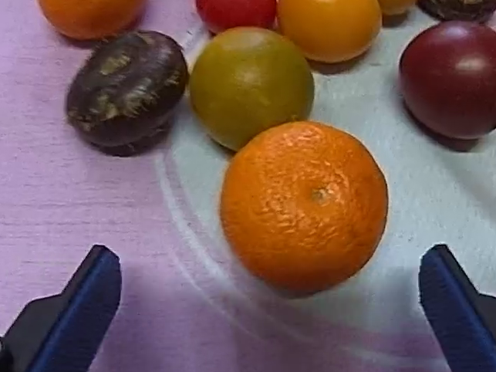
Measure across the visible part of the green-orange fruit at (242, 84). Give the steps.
Actual size ≈ 3.6 cm
Endpoints: (192, 108), (303, 56)
Size in pixels = √((303 − 192)² + (108 − 56)²) = 123 px
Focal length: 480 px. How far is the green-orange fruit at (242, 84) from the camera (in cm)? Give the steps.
Depth = focal length × actual size ÷ size in pixels = 480 × 3.6 ÷ 123 = 14.0 cm
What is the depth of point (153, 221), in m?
0.137
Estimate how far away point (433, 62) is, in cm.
14.4
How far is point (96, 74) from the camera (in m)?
0.141
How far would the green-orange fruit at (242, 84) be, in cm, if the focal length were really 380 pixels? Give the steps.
Depth = focal length × actual size ÷ size in pixels = 380 × 3.6 ÷ 123 = 11.1 cm
